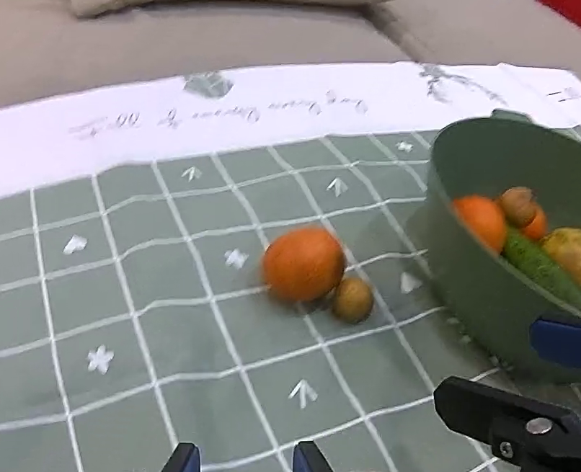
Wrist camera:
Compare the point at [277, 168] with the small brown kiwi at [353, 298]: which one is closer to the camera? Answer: The small brown kiwi at [353, 298]
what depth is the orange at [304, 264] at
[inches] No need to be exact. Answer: 11 in
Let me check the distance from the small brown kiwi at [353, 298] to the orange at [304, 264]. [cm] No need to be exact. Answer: 3 cm
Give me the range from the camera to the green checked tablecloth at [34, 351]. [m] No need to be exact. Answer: 0.26 m
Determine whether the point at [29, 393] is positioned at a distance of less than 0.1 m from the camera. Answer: No
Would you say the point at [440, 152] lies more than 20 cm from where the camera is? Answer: Yes
